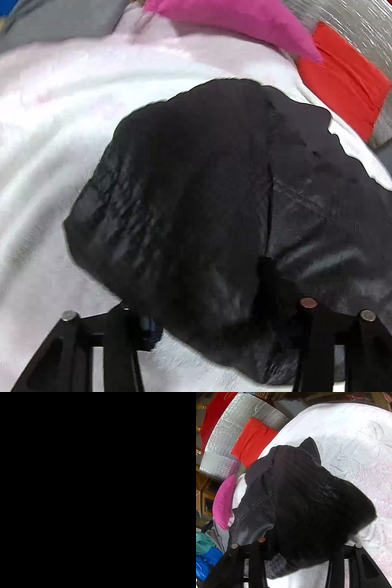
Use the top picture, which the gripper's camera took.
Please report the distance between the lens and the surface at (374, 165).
Roughly 18.2 in
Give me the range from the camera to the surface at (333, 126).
Roughly 16.6 in
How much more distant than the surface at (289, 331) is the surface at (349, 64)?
Roughly 17.1 in
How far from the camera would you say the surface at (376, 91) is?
Roughly 19.9 in
